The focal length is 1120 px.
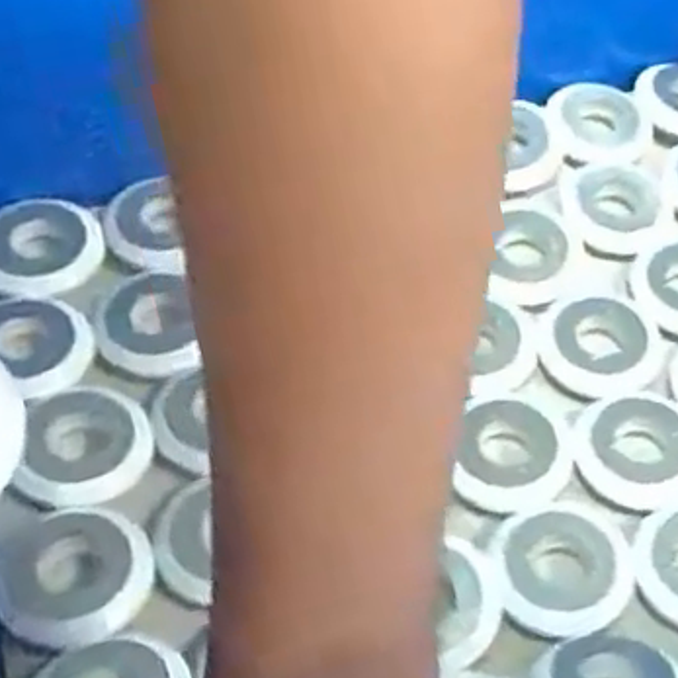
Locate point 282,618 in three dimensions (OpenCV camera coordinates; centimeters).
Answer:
(-1.2, 5.9, 24.4)

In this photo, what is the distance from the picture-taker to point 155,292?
525 millimetres

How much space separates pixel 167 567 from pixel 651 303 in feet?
0.825

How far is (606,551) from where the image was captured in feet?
1.458

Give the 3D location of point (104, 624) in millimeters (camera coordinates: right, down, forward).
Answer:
(-86, 106, 434)

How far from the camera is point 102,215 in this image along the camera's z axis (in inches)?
10.54

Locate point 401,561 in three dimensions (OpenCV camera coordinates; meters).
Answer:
(0.014, 0.048, 0.245)

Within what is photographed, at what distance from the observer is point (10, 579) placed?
44.4cm

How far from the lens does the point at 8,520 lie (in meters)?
0.458

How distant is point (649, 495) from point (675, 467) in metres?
0.018

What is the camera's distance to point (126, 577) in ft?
1.450

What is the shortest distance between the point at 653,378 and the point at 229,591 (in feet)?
1.005

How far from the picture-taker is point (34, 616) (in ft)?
1.428

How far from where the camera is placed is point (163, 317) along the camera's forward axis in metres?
0.525

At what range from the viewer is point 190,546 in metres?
0.454
